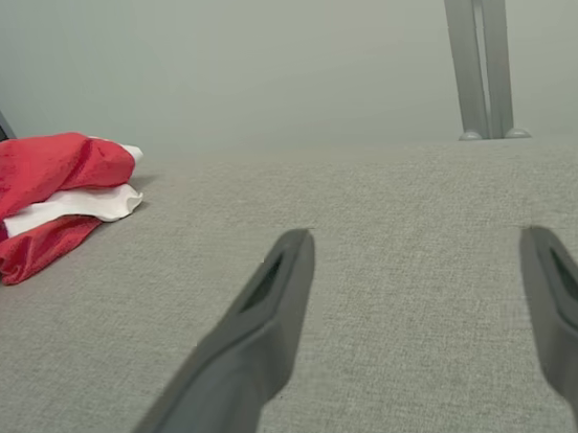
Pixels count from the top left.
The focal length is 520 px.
Q: Quick sanity check: pixel (9, 420) more than 20 centimetres out from the camera? (yes/no)
A: Yes.
Q: how far away is pixel (479, 430) from the camera in this shot
[centimetres] No need to be exact. Use a full sentence.
A: The distance from the camera to pixel (479, 430) comes out to 21 centimetres.
Q: At what distance from the camera does pixel (200, 390) appear? [centimetres] No need to be exact. Use a full sentence.
A: The range from the camera to pixel (200, 390) is 7 centimetres.
Q: checking depth order, pixel (560, 98) or pixel (464, 384) nearer the camera? Use a full sentence.
A: Of pixel (560, 98) and pixel (464, 384), the one in front from the camera's view is pixel (464, 384).
Q: Camera distance of pixel (353, 271)? [centimetres] No need to be exact. Use a full sentence.
A: The image puts pixel (353, 271) at a depth of 32 centimetres.
Q: Measure how far pixel (560, 98) and pixel (353, 271) are from each other. [centimetres] No need to be exact. Use a full sentence.
A: Pixel (560, 98) and pixel (353, 271) sit about 50 centimetres from each other.
